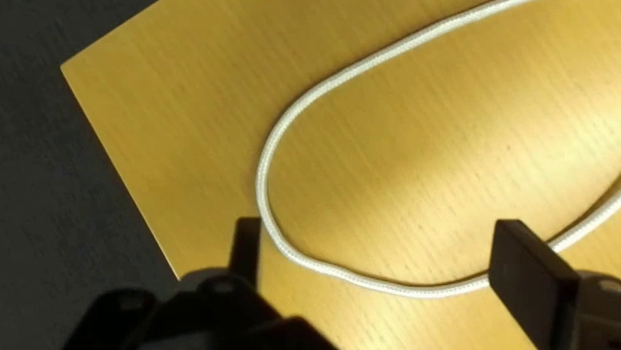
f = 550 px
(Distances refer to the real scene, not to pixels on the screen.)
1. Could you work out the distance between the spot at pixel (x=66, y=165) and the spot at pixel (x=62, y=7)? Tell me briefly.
The distance is about 367 mm.
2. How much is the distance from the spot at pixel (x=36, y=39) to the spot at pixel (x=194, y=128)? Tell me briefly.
I get 1160 mm.
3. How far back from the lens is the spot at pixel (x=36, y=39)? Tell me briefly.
1265 mm.
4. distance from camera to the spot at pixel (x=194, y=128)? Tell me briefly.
Somewhere near 304 mm.
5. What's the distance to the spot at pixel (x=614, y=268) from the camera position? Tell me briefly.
293 mm or so.
